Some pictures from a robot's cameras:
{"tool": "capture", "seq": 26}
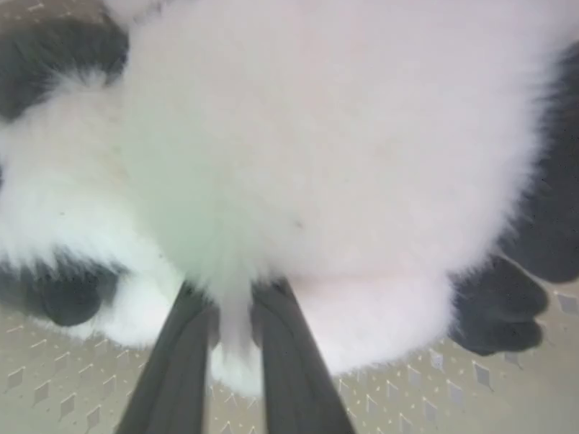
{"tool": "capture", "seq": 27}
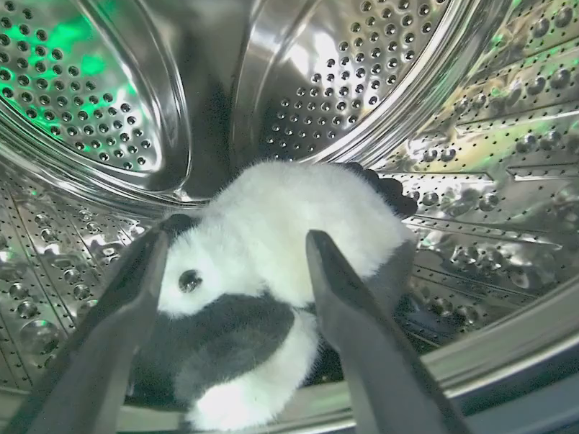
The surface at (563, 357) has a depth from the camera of 5.2 inches.
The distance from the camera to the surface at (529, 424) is 5.1 inches.
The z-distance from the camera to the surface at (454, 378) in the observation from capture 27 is 5.8 inches.
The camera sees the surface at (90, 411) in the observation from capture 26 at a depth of 5.8 inches.
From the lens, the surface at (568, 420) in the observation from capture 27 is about 4.9 inches away.
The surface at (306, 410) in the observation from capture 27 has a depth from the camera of 5.7 inches.
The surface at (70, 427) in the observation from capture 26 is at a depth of 5.4 inches.
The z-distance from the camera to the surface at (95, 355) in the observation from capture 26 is 6.5 inches.
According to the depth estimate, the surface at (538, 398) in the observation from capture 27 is 5.2 inches from the camera.
